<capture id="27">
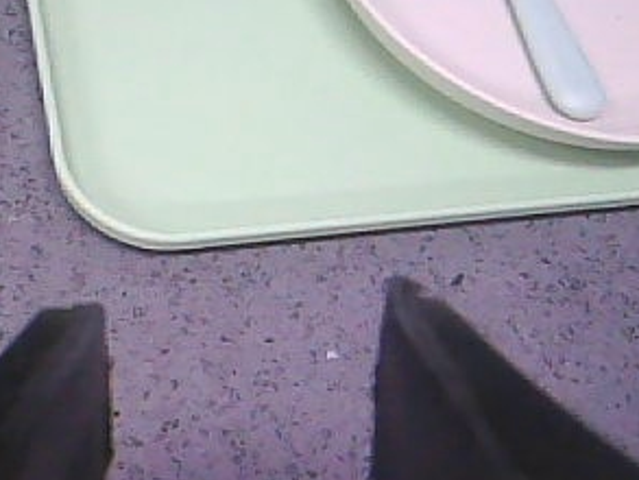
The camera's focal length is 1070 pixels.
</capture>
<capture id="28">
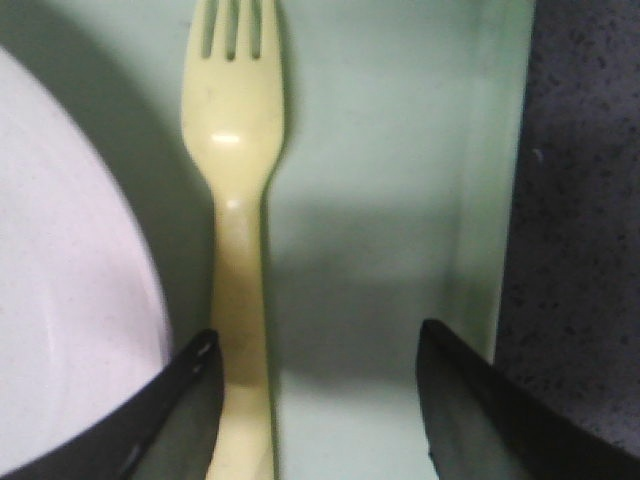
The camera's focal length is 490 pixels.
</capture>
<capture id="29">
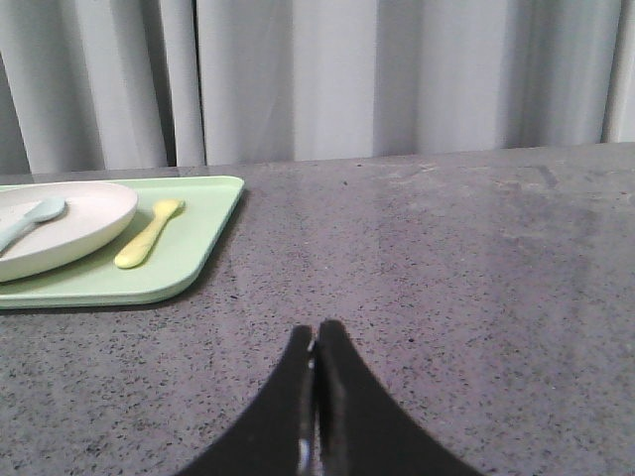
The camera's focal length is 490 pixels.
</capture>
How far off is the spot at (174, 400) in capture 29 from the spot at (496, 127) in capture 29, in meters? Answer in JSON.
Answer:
{"result_m": 0.553}
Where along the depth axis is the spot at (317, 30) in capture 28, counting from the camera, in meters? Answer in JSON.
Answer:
{"result_m": 0.128}
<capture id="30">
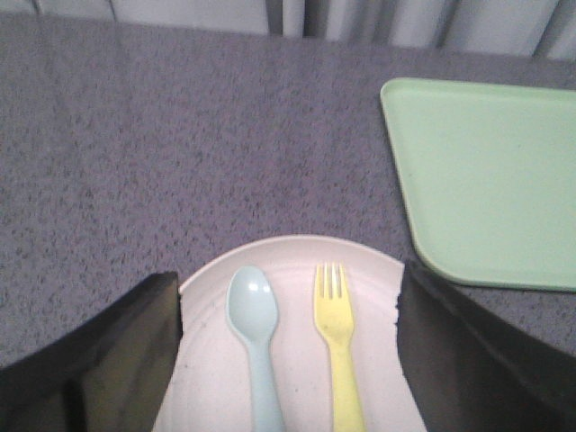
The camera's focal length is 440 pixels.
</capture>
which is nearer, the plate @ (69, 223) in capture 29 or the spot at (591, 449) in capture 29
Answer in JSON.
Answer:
{"result": "spot at (591, 449) in capture 29"}
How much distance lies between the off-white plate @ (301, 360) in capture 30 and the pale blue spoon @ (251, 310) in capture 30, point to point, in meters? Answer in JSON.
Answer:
{"result_m": 0.044}
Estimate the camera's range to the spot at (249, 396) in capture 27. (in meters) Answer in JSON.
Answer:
{"result_m": 0.315}
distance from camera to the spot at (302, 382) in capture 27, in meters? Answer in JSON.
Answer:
{"result_m": 0.322}
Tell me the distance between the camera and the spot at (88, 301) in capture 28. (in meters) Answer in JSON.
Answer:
{"result_m": 0.131}
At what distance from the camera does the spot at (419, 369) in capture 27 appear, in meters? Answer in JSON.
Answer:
{"result_m": 0.104}
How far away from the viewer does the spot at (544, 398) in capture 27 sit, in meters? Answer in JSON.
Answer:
{"result_m": 0.095}
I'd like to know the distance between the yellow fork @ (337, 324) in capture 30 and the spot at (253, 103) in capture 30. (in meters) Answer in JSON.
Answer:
{"result_m": 0.255}
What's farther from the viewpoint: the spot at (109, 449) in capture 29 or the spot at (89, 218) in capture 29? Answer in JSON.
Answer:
{"result": "spot at (89, 218) in capture 29"}
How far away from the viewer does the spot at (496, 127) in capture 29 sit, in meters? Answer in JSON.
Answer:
{"result_m": 0.648}
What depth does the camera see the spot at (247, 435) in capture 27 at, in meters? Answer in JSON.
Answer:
{"result_m": 0.309}
